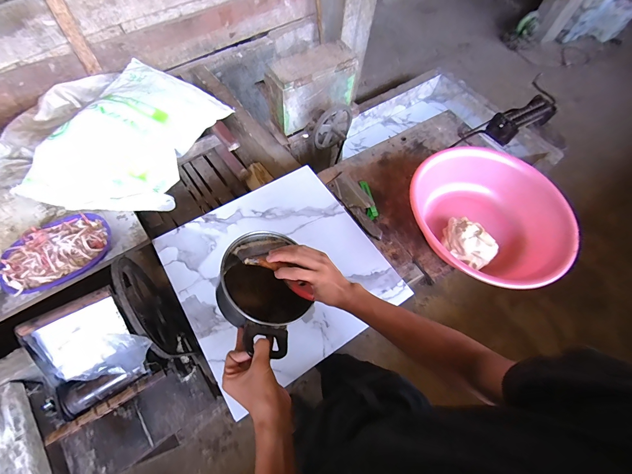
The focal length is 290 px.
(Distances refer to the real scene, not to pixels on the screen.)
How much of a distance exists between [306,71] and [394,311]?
3.141ft

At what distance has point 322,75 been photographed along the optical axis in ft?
3.571

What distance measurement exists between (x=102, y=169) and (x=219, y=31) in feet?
3.471

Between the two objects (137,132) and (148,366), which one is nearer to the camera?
(148,366)

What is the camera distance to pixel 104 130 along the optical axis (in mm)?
1002

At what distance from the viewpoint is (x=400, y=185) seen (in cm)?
95.7

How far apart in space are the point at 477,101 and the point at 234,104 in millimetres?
1896

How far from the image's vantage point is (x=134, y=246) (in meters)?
1.001

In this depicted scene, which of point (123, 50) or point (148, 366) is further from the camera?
point (123, 50)

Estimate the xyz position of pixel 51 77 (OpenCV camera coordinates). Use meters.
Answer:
(-1.100, -0.665, 1.227)

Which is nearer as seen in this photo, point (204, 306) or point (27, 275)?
point (204, 306)

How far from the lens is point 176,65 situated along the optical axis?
154.5 centimetres

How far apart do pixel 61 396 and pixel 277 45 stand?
1.920 metres

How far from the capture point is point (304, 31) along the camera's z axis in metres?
1.836

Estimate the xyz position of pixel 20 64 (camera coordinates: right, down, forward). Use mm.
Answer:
(-1154, -674, 1152)

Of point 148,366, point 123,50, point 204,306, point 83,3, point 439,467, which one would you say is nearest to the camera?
point 439,467

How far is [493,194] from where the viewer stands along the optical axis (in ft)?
2.952

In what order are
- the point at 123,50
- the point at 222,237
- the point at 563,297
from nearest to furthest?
1. the point at 222,237
2. the point at 123,50
3. the point at 563,297

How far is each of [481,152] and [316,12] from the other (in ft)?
5.270

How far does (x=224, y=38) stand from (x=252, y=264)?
1.642 meters

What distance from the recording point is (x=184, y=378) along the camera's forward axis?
32.33 inches

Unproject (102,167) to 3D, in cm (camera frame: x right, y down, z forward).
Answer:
(-73.0, -23.8, 100.9)

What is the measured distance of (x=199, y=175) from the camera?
1396 millimetres
